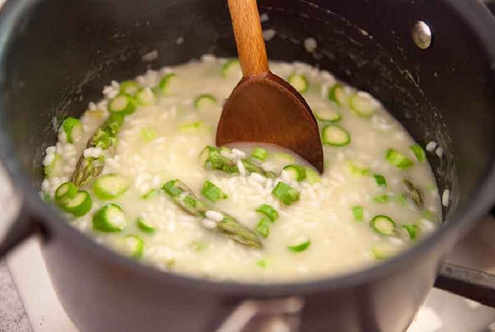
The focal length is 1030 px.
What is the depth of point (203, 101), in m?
0.530
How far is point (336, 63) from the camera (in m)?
0.540
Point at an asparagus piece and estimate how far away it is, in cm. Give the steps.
Position in the image: (201, 210)
Opposite edges: (164, 184), (260, 247)
Size in the image = √((260 − 164)² + (247 − 184)²) = 115 px
Actual size ≈ 5.2 cm
Distance = focal length × actual size / size in the image = 1030 × 5.2 / 115 = 46.6 cm
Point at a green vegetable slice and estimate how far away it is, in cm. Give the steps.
Position in the image: (110, 186)
Opposite edges: (92, 189), (128, 183)
Size in the image = √((128 − 92)² + (189 − 183)²) = 36 px
Actual size ≈ 1.7 cm
Distance = focal length × actual size / size in the image = 1030 × 1.7 / 36 = 48.6 cm
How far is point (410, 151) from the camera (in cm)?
51.9
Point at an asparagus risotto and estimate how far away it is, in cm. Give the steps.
Position in the image: (241, 188)
Opposite edges: (45, 160), (437, 199)
Size in the image = √((437 − 45)² + (199 − 160)²) = 394 px
Actual size ≈ 18.6 cm
Distance = focal length × actual size / size in the image = 1030 × 18.6 / 394 = 48.6 cm
